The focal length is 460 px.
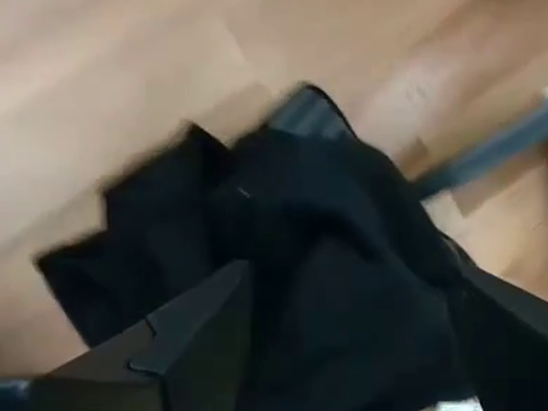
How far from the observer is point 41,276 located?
0.636ft

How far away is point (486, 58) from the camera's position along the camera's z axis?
7.97 inches

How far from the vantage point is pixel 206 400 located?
0.073 meters

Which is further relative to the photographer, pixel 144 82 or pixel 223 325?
pixel 144 82

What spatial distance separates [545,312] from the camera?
7.3 centimetres

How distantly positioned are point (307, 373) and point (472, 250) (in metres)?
0.098

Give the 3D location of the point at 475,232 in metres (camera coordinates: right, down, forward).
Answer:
(0.097, 0.013, 0.213)

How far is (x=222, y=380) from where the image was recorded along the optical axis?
0.082 m

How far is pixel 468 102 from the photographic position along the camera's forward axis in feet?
0.673

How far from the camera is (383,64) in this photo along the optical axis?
19.7 cm

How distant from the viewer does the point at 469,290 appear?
3.41 inches

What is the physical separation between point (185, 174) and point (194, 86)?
0.118 feet

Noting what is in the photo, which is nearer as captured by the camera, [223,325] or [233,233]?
[223,325]

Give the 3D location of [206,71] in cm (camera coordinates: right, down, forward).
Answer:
(-2.7, -5.5, 19.0)

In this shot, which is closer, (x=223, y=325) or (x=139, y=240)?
(x=223, y=325)

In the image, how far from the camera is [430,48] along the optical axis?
0.653ft

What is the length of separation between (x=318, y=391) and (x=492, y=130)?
0.471ft

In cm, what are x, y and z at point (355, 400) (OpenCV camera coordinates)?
(3.5, 8.5, 19.6)

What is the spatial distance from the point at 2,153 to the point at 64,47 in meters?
0.048

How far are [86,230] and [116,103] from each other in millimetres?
53

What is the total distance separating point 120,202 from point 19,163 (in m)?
0.042
